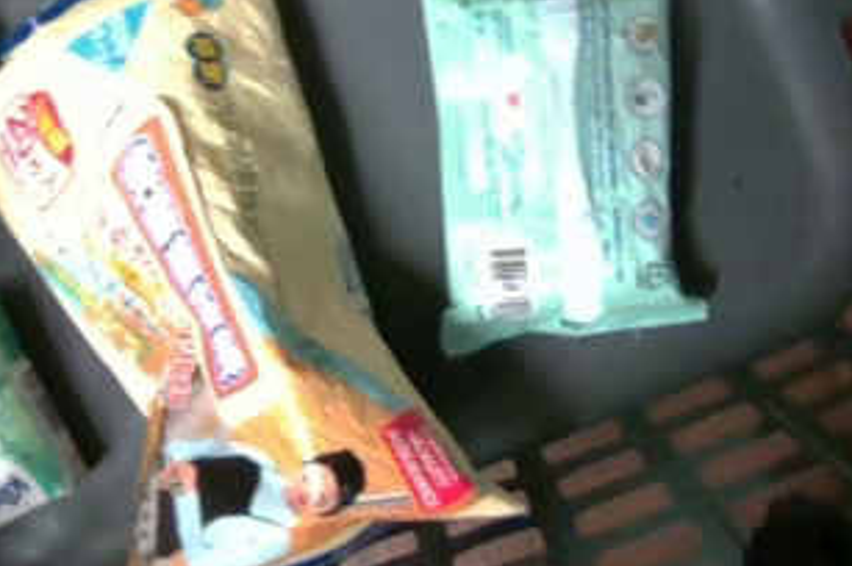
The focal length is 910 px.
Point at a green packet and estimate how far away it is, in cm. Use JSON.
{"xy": [553, 76], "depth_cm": 27.9}
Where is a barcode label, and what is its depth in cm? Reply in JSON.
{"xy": [509, 259], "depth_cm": 29.0}
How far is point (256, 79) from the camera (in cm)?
28.4
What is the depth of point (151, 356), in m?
0.31
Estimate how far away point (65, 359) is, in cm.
33.4
